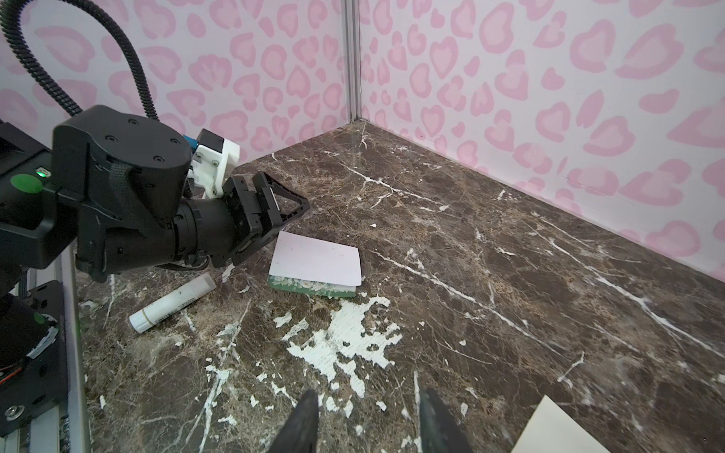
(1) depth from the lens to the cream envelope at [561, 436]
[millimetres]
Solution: 253
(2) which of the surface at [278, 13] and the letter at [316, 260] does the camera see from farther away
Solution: surface at [278, 13]
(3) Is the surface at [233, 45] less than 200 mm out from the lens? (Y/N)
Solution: N
